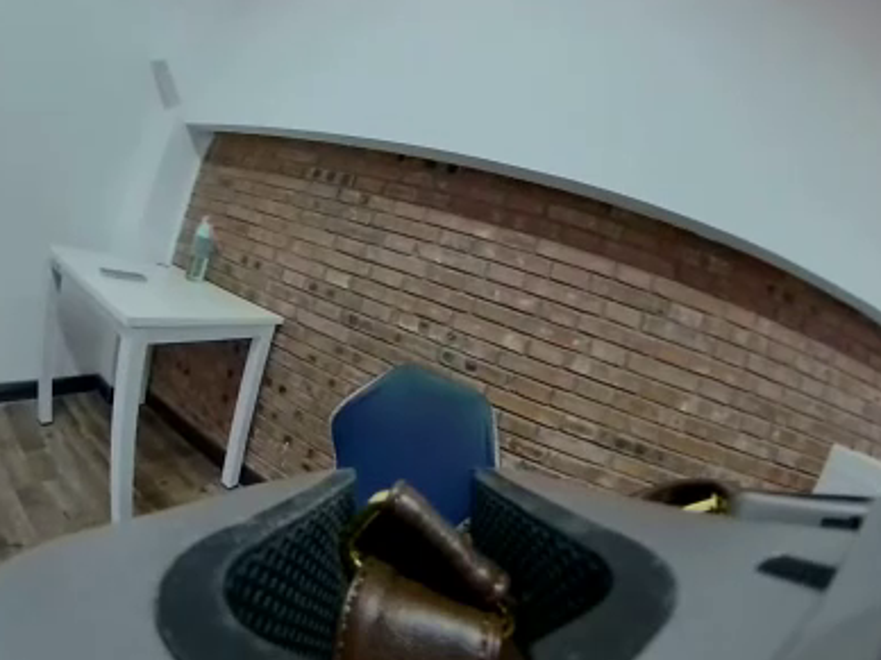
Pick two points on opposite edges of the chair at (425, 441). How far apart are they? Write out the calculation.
Physical size ≈ 43.3 cm
Opposite edges: (333, 420), (499, 459)
Size in the image = √((499 - 333)² + (459 - 420)²) = 171 px
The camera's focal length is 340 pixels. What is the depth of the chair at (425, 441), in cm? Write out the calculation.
Distance = focal length · physical size / size in the image = 340 · 43.3 / 171 = 86.1 cm
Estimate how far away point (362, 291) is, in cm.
113.5
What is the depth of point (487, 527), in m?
0.10
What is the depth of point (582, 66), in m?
0.82
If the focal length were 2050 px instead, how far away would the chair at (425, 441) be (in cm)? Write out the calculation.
Distance = focal length · physical size / size in the image = 2050 · 43.3 / 171 = 519.1 cm
